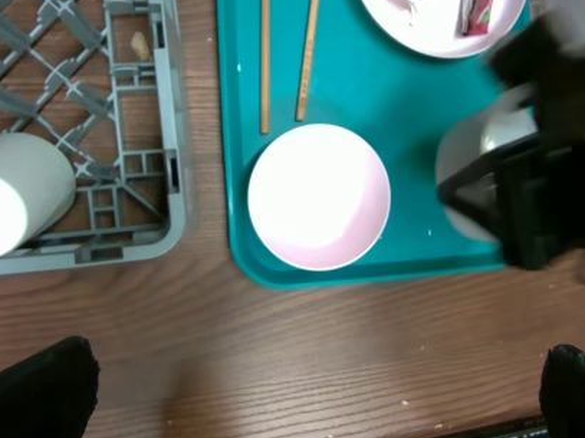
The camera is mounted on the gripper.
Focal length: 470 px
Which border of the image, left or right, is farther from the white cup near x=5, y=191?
right
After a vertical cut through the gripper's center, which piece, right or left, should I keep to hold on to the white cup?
left
